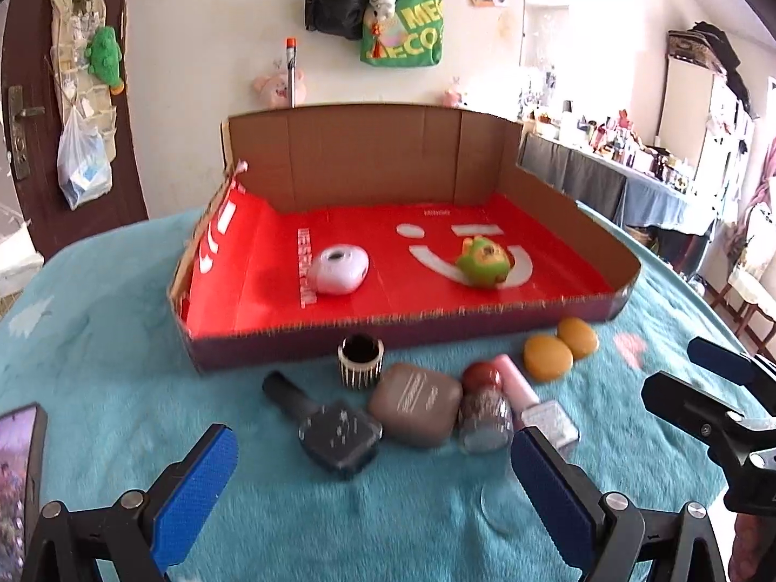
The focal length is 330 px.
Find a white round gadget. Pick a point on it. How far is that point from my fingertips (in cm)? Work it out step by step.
Where the fingertips would meet: at (371, 420), depth ≈ 13.1 cm
White round gadget: at (337, 272), depth ≈ 25.7 cm
Ahead = object depth - fingertip depth = 25.7 - 13.1 = 12.6 cm
Right of the fingertips ≈ -2.7 cm
Down from the fingertips ≈ -8.3 cm
Total distance = sqrt(ahead^2 + right^2 + down^2) = sqrt(12.6^2 + (-2.7)^2 + (-8.3)^2) = 15.3 cm
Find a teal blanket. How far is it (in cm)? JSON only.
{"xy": [385, 573], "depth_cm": 12.5}
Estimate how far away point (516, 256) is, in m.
0.34
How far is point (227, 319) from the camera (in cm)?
21.8
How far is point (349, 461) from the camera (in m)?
0.15
